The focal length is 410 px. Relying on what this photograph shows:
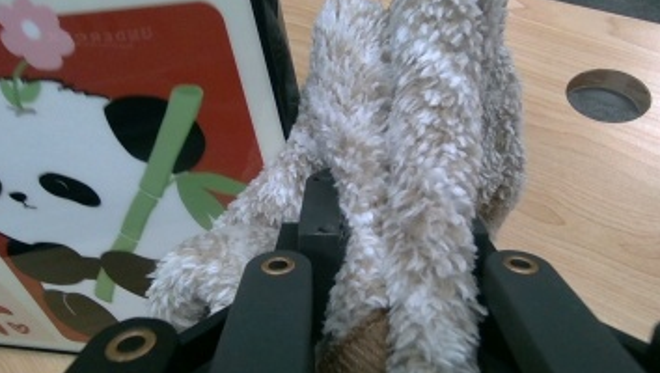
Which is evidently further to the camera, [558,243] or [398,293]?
[558,243]

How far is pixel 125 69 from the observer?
11.3cm

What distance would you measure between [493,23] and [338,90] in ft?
0.122

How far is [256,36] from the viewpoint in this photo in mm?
103

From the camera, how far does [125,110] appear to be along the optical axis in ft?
0.400

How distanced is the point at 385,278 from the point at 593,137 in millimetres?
237

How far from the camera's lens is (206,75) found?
11.2 centimetres

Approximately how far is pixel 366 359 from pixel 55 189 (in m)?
0.133

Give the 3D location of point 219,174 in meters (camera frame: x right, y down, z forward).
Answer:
(-0.032, -0.004, 0.120)

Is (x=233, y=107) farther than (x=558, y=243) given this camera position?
No

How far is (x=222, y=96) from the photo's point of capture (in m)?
0.115

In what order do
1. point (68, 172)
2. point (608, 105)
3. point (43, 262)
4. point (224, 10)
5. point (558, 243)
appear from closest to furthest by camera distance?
point (224, 10) < point (68, 172) < point (43, 262) < point (558, 243) < point (608, 105)

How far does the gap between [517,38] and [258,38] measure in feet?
0.900

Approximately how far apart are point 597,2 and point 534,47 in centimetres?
124.5

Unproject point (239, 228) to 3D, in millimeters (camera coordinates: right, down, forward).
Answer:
(-23, 11, 103)

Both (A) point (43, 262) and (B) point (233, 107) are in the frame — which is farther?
(A) point (43, 262)

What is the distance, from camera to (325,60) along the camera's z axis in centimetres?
9.4

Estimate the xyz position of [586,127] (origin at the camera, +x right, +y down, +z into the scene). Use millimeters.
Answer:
(164, -38, 252)

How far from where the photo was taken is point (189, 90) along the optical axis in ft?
0.378

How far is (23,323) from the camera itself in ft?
0.726

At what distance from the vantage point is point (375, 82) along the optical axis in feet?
0.288

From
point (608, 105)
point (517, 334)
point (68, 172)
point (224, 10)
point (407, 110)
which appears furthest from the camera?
point (608, 105)

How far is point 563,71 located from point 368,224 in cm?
27.1
